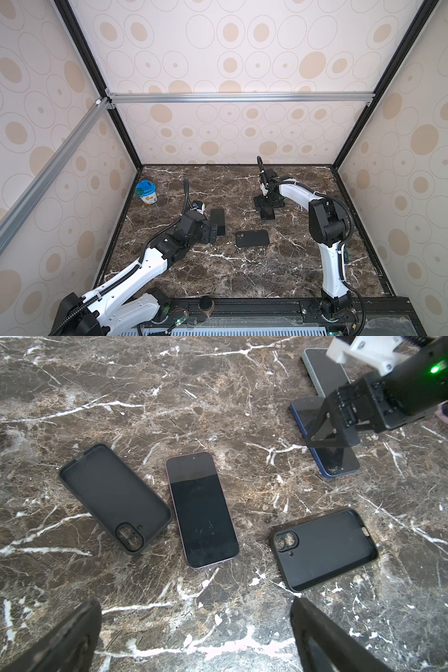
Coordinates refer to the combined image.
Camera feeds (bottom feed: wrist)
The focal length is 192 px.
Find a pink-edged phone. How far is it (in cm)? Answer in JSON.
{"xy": [202, 510], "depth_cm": 25.7}
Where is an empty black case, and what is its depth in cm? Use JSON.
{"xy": [114, 498], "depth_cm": 25.3}
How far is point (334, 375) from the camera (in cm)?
37.7
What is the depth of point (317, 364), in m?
0.382
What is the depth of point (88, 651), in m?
0.084
